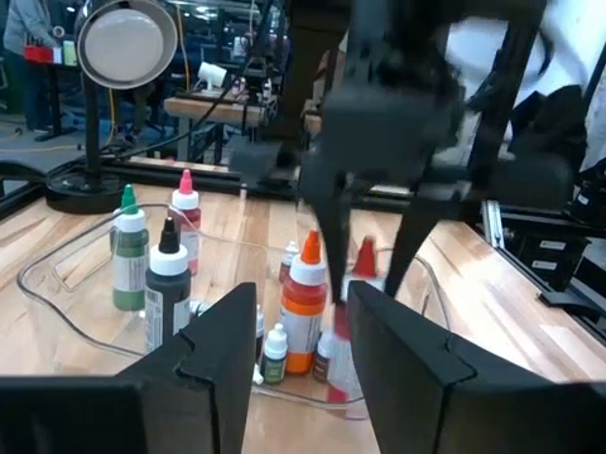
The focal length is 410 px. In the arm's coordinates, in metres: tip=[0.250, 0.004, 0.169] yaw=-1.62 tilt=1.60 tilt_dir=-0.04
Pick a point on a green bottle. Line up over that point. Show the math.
Green bottle: at (131, 237)
Spot straight below the gripper: below the image
Error right in the image: about -0.125 m
Error up in the image: about 0.246 m
Image right, in the arm's axes = (cos(yaw), sin(yaw)) = (cos(-1.62), sin(-1.62)) = (-0.049, -0.999)
Image up, in the arm's axes = (-sin(yaw), cos(yaw)) = (0.999, -0.049)
Move = error right * image right + error up * image up = -0.125 * (-0.049, -0.999) + 0.246 * (0.999, -0.049) = (0.252, 0.113) m
Goal = tip + move = (0.250, 0.004) + (0.252, 0.113) = (0.502, 0.117) m
Length of the move = sqrt(0.252^2 + 0.113^2) = 0.276 m
Lined up before the move (within 0.02 m)? 0.276 >= 0.02, so no
